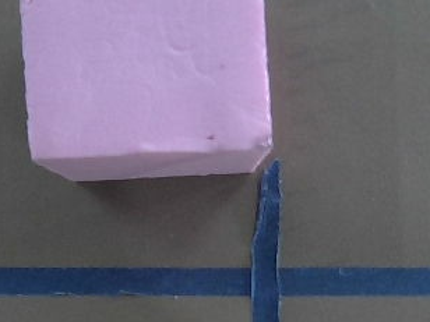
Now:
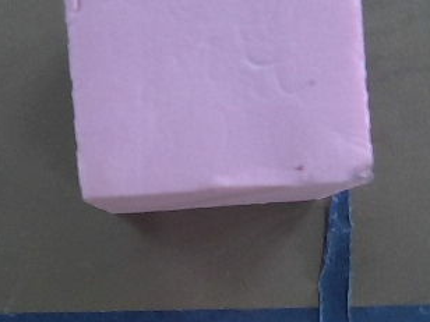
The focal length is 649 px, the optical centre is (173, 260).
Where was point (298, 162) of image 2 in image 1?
[209, 132]
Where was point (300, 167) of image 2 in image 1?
[211, 137]
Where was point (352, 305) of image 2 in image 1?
[280, 267]
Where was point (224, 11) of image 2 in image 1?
[150, 6]
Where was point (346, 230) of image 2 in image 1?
[276, 200]
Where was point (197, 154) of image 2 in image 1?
[126, 123]
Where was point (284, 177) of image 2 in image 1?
[198, 144]
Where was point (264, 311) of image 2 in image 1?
[203, 270]
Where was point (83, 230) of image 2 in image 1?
[46, 196]
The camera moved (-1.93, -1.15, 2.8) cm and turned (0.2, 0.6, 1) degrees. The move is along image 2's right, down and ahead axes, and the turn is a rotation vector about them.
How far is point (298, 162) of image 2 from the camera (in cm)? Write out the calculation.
Match in image 1: (209, 132)
Lens distortion: small
Corrected for the turn = (209, 132) rotated by (-0.2, -0.6, -1) degrees = (200, 134)
Shift in x = 200 - 298 = -98 px
Pixels from centre = 200 - 173 = 27 px
Depth = (focal length × move right - pixels from centre × move ahead) / shift = (649 × (-1.93) - 27 × 2.8) / (-98) = (-1252.57 - 75.6) / (-98) = -1328.17 / (-98) = 13.6 cm
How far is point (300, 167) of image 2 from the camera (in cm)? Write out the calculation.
Match in image 1: (211, 137)
Lens distortion: small
Corrected for the turn = (211, 137) rotated by (-0.2, -0.6, -1) degrees = (202, 139)
Shift in x = 202 - 300 = -98 px
Pixels from centre = 202 - 173 = 29 px
Depth = (focal length × move right - pixels from centre × move ahead) / shift = (649 × (-1.93) - 29 × 2.8) / (-98) = (-1252.57 - 81.2) / (-98) = -1333.77 / (-98) = 13.6 cm
